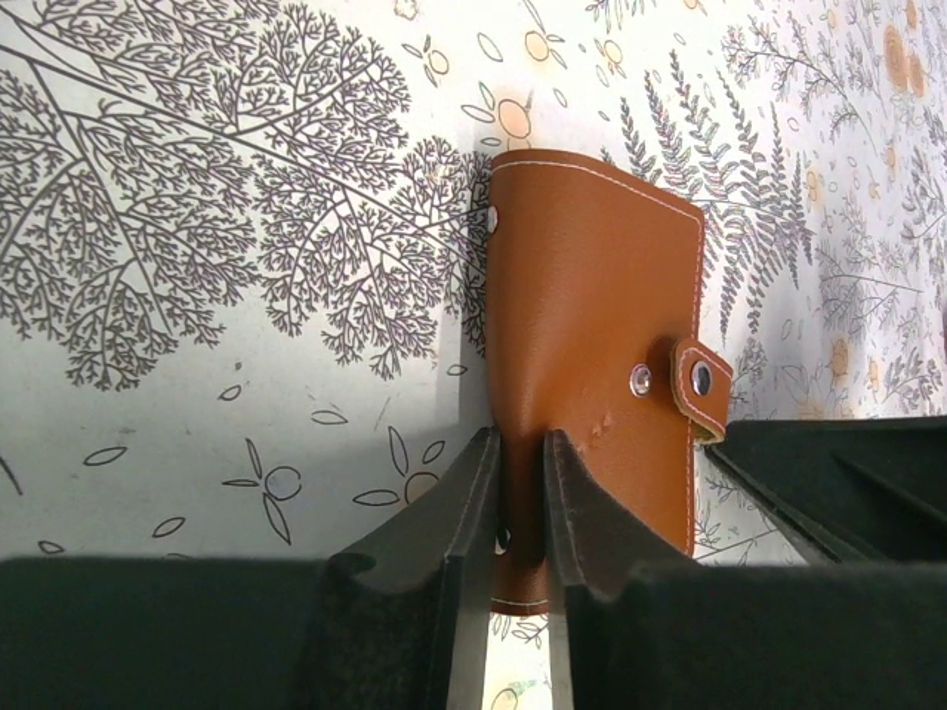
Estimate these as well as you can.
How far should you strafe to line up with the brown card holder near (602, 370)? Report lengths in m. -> Roughly 0.020 metres right.
